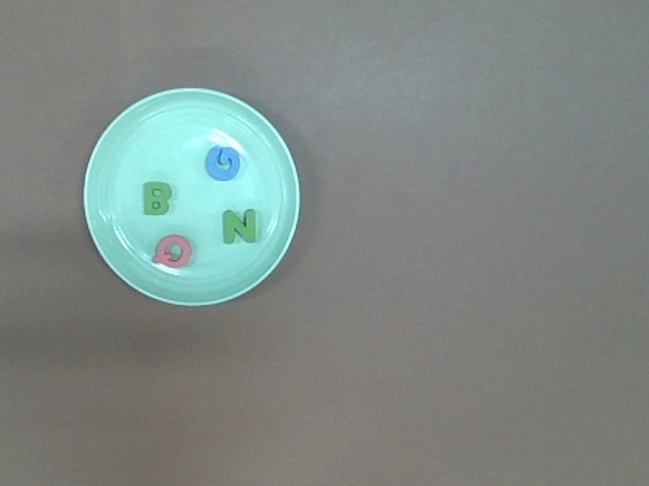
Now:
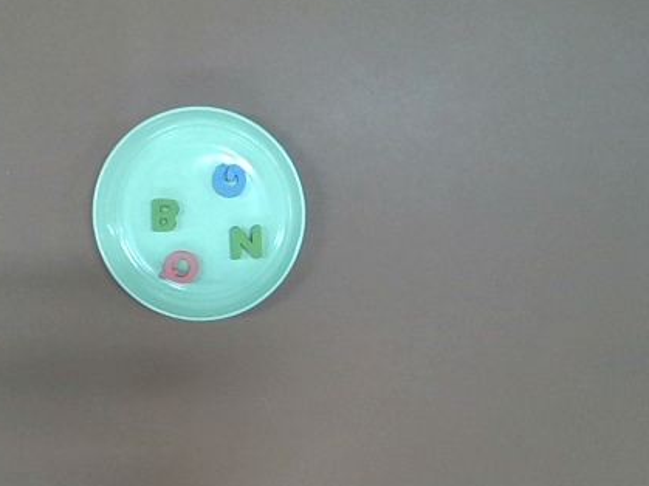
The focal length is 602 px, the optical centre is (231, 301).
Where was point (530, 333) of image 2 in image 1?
[523, 318]
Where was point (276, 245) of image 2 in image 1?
[270, 229]
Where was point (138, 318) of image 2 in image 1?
[131, 302]
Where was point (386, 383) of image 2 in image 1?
[379, 367]
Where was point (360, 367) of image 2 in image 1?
[353, 351]
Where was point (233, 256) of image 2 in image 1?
[226, 240]
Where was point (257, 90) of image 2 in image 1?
[252, 71]
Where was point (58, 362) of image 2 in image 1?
[50, 346]
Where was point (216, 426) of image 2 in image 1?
[209, 409]
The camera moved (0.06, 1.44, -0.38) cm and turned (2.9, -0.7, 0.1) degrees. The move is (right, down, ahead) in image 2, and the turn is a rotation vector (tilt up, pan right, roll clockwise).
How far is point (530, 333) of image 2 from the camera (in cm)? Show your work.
In image 1: (523, 318)
Lens distortion: small
Without the rotation = (523, 318) rotated by (-2.9, 0.7, -0.1) degrees = (533, 348)
Parallax in y = 348 - 333 = 15 px
Pixels from centre = 348 - 301 = 47 px
Depth = (focal length × move down - pixels from centre × move ahead) / parallax = (602 × 1.44 - 47 × (-0.38)) / 15 = (866.88 - (-17.86)) / 15 = 884.74 / 15 = 59.0 cm
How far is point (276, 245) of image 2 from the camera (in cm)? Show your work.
In image 1: (270, 229)
Lens distortion: small
Without the rotation = (270, 229) rotated by (-2.9, 0.7, -0.1) degrees = (277, 260)
Parallax in y = 260 - 245 = 15 px
Pixels from centre = 260 - 301 = -41 px
Depth = (focal length × move down - pixels from centre × move ahead) / parallax = (602 × 1.44 - (-41) × (-0.38)) / 15 = (866.88 - 15.58) / 15 = 851.3 / 15 = 56.8 cm
